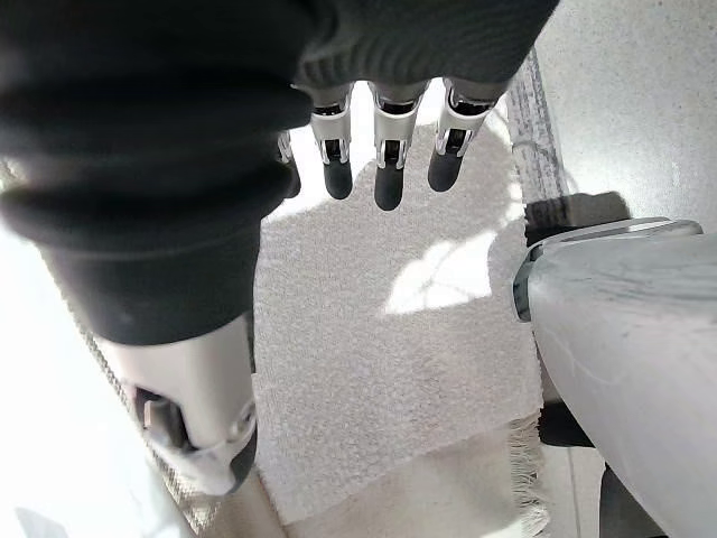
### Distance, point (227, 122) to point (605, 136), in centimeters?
59.6

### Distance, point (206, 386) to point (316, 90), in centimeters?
10.1

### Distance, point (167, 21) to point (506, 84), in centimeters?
9.5

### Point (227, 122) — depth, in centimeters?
6.9

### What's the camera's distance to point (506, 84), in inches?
4.3

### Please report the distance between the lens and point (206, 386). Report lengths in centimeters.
10.3

